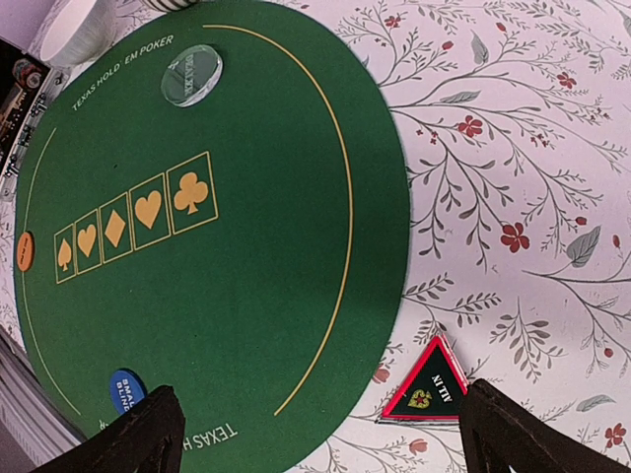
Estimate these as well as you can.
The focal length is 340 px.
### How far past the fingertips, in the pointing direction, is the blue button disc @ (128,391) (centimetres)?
about 9.3cm

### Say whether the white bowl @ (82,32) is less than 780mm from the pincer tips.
yes

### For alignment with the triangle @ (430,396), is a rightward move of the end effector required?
yes

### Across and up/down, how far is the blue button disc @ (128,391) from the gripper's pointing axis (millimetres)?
left 161mm, down 133mm

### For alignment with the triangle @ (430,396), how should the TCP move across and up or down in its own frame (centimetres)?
right 6.6cm, down 7.4cm

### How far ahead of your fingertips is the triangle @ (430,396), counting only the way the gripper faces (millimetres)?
about 55mm

